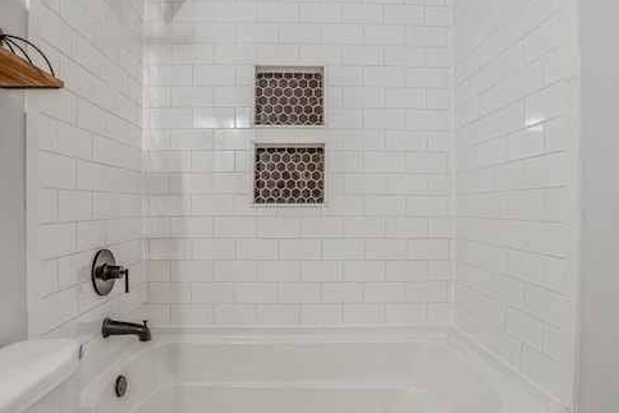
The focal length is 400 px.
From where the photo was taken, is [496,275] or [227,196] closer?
[496,275]

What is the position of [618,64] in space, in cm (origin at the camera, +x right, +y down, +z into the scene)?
(85, -39, 115)

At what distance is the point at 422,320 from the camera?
6.45 ft

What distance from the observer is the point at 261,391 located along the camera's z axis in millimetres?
1812

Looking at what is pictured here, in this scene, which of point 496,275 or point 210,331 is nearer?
point 496,275

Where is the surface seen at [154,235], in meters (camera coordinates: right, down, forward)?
(-0.75, 0.14, 1.90)

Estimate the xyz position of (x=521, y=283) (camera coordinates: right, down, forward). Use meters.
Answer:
(0.73, 0.27, 1.40)

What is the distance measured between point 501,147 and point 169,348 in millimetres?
1661

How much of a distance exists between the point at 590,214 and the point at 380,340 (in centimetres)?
108

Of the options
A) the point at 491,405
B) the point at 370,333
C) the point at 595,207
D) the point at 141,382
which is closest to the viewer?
the point at 595,207

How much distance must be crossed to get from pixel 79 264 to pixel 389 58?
5.31 feet

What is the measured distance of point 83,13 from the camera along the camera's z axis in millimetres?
1347

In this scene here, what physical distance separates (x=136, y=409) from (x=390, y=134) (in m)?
1.65

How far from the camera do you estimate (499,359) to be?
151cm

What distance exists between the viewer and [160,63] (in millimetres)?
1920

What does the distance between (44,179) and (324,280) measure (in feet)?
4.11

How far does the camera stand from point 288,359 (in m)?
1.88

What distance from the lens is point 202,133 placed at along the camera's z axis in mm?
1921

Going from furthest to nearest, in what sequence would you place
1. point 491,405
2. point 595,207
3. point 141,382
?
point 141,382
point 491,405
point 595,207

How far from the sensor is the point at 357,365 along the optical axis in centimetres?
189

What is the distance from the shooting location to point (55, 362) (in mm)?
830

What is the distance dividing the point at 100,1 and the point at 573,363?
1972 millimetres

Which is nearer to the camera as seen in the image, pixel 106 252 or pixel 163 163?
pixel 106 252
